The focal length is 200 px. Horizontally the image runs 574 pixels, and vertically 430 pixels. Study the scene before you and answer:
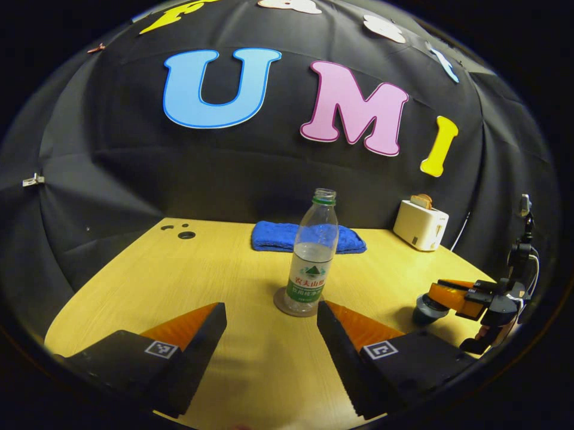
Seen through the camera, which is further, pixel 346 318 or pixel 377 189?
pixel 377 189

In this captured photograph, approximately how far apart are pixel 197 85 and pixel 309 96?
0.325 m

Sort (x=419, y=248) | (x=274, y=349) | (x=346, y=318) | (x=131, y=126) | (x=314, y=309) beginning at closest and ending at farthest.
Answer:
(x=346, y=318), (x=274, y=349), (x=314, y=309), (x=131, y=126), (x=419, y=248)

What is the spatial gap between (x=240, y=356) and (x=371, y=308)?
0.254m

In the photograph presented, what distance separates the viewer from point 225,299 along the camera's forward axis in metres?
0.296

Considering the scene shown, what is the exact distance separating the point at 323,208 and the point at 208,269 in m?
0.288

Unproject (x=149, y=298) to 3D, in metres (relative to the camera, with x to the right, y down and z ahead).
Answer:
(-0.239, 0.168, 0.240)

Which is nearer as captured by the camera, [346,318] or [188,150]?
[346,318]

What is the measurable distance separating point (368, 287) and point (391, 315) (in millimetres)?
97

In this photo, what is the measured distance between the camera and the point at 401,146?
55.3cm

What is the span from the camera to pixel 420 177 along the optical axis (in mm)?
617

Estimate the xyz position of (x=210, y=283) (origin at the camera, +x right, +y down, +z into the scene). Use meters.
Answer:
(-0.146, 0.153, 0.328)

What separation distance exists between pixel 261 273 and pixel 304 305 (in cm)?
14.2

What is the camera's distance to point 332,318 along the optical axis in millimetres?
115

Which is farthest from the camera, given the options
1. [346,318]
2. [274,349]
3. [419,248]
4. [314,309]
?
[419,248]

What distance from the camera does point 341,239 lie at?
546mm

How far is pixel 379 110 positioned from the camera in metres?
0.477

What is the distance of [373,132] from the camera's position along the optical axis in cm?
51.7

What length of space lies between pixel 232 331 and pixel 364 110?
0.702 m

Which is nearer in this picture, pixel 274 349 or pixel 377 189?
pixel 274 349

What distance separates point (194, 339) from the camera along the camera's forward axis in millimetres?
78

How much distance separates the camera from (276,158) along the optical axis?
0.543m

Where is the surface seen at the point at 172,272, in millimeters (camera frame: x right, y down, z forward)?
(-234, 136, 327)
